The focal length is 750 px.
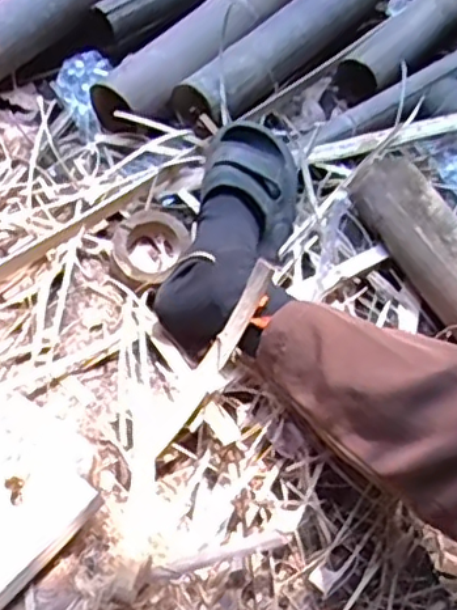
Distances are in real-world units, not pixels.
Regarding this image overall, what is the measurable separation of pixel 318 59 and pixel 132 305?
1.533 feet

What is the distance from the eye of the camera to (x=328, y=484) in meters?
0.712

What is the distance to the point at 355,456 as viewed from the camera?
612 millimetres

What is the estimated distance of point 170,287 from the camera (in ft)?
2.536

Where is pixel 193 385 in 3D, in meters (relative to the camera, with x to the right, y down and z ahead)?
(-0.035, 0.080, 0.745)

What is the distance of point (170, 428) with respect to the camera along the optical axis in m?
0.713

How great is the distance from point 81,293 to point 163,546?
31.6cm

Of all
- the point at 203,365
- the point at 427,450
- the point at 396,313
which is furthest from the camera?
the point at 396,313

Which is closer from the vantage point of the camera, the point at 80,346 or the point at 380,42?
the point at 80,346

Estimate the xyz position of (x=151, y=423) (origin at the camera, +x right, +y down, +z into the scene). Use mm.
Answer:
(-74, 114, 719)

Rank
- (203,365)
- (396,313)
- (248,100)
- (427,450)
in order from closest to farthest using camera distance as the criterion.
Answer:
(427,450) → (203,365) → (396,313) → (248,100)

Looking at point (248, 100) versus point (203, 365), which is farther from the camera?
point (248, 100)

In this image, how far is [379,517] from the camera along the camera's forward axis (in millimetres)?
698

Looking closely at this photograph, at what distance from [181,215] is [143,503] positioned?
0.362 m

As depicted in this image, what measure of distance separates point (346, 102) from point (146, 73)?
27.6cm

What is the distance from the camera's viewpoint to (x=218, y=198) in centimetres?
80.0

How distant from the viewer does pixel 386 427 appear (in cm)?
59.5

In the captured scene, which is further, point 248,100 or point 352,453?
point 248,100

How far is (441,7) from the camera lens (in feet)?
3.508

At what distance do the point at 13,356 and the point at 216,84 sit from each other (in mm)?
395

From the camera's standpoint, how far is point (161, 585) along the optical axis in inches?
24.74

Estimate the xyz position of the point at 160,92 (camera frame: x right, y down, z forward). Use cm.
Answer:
(-8.1, -25.4, 93.6)

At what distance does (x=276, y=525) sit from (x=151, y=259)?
0.344 metres
